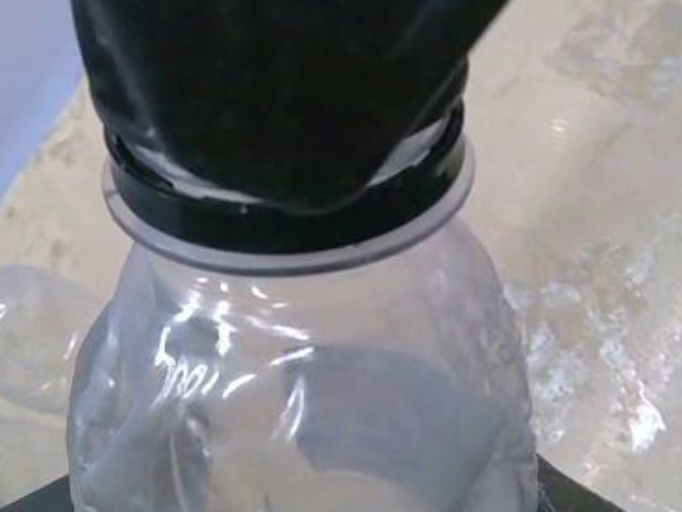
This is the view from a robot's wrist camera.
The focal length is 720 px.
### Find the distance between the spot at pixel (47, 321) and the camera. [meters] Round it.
0.33 m

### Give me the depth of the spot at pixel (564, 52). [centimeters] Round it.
45 cm

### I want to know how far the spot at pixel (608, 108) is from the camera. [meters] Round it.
0.42 m

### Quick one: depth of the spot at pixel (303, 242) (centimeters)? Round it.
6 cm

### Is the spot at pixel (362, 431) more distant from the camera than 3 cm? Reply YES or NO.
YES

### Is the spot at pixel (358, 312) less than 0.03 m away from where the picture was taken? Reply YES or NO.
NO

